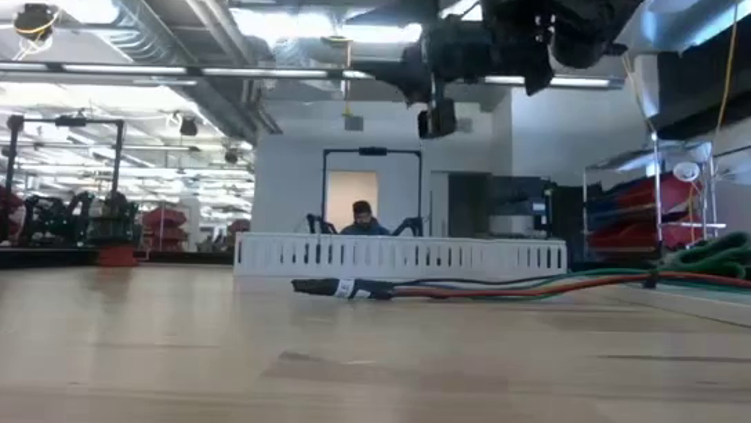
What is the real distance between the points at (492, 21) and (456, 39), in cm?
4.5
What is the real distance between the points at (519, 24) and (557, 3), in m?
0.04
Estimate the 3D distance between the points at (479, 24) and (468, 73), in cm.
4.8
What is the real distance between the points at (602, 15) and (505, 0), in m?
0.10
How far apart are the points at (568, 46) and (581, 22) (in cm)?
2.7
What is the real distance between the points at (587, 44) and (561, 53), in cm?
4.0
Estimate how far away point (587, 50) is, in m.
0.45
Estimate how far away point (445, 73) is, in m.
0.46
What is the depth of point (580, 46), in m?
0.44
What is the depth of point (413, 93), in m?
0.46
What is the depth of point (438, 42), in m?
0.44
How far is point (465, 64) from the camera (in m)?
0.45
